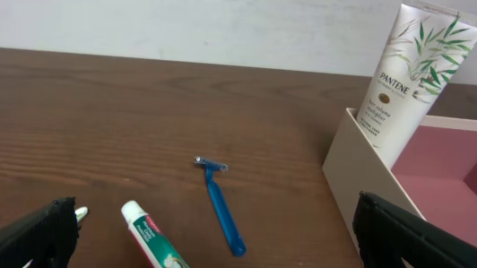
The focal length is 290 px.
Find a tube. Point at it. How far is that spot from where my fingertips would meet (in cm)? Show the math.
Where the fingertips would meet: pixel (207, 210), depth ≈ 9.5 cm
Tube: pixel (436, 33), depth ≈ 23.2 cm
Ahead = object depth - fingertip depth = 23.2 - 9.5 = 13.7 cm
Right of the fingertips ≈ 18.3 cm
Down from the fingertips ≈ -9.3 cm
Distance = sqrt(ahead^2 + right^2 + down^2) = sqrt(13.7^2 + 18.3^2 + (-9.3)^2) = 24.7 cm
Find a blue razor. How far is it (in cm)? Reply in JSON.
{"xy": [212, 166], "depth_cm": 35.1}
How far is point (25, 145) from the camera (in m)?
0.36
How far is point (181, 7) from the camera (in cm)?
55.8
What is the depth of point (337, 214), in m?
0.31
